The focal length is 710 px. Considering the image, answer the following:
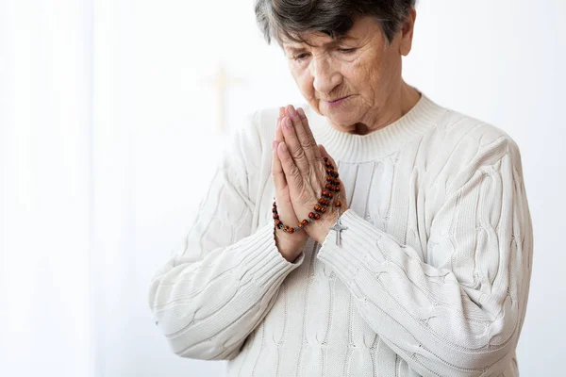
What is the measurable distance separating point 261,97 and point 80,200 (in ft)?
4.82

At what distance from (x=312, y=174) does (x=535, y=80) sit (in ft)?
7.22

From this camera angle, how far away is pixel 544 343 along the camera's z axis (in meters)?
3.12

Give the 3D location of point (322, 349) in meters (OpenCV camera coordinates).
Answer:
(0.08, 0.31, 1.37)

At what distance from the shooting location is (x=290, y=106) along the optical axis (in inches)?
53.8

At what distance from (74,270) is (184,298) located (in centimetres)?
87

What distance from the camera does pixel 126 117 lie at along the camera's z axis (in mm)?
3193

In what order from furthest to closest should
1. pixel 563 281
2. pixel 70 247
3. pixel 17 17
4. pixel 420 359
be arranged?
pixel 563 281 → pixel 70 247 → pixel 17 17 → pixel 420 359

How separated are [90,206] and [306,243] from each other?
3.80 ft

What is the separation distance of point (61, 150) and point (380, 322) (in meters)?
1.21

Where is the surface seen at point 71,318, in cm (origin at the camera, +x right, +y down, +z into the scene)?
(-64, 39, 214)

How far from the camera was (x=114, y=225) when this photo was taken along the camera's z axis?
3.03 metres

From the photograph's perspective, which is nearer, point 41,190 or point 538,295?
point 41,190

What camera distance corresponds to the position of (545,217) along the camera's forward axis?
315cm

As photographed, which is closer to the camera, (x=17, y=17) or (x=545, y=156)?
(x=17, y=17)

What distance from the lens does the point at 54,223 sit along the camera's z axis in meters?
2.00

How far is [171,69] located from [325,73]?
2177 millimetres

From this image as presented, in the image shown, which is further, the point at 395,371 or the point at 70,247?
the point at 70,247

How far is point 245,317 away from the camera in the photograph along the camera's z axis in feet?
4.54

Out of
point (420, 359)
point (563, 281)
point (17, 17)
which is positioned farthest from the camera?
point (563, 281)

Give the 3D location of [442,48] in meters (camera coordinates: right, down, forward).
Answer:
(0.75, -0.66, 3.35)

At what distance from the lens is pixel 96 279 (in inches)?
105

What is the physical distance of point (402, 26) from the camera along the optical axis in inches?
55.6
